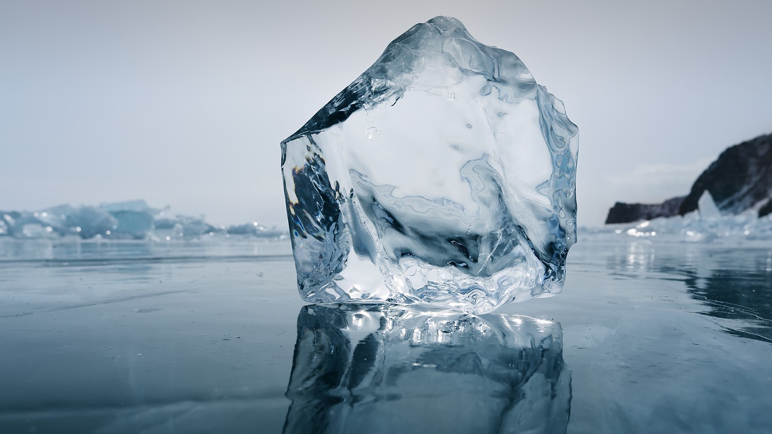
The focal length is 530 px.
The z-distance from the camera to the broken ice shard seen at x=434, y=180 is 67 centimeters.
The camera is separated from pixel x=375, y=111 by 67 centimeters.
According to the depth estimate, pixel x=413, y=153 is 67 centimeters from the camera.
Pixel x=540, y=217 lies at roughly 68 centimeters from the camera.
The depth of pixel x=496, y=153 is 67 centimeters.
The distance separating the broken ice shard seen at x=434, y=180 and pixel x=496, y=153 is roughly 9 centimeters.
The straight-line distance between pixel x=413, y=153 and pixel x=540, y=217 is 18 centimeters.
